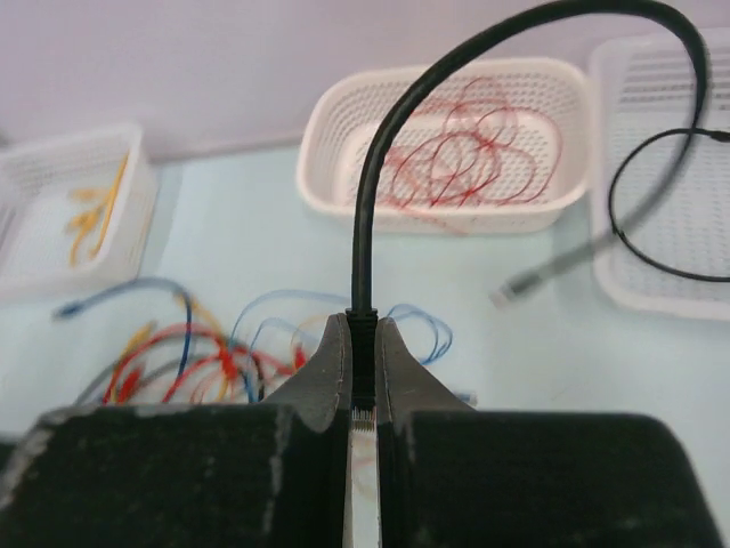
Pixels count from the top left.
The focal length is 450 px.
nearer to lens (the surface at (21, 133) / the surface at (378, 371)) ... the surface at (378, 371)
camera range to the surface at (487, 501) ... 3.0 cm
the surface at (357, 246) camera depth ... 14.2 cm
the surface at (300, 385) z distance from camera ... 8.9 cm
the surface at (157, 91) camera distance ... 67.3 cm
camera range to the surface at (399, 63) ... 61.1 cm
